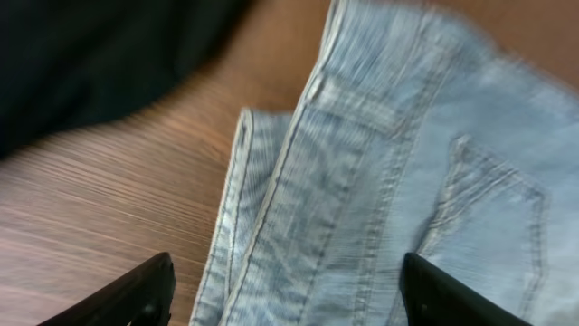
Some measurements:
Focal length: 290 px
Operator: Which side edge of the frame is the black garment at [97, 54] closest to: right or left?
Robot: Left
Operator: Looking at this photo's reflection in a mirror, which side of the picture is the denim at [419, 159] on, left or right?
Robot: Left
